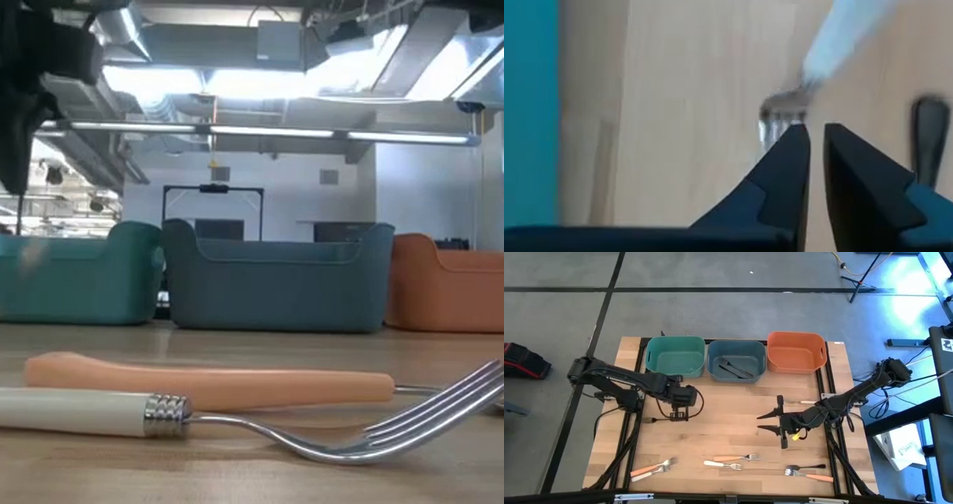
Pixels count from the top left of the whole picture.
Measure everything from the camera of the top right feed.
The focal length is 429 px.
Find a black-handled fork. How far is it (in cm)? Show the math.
Position in the image: (929, 131)
Opposite edges: (911, 140), (945, 140)
Apparent size = 945 - 911 = 34 px
Actual size ≈ 1.7 cm
Distance = focal length · actual size / apparent size = 429 · 1.7 / 34 = 21.4 cm
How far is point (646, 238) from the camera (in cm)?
3.5
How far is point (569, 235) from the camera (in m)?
0.035
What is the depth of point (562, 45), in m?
0.245
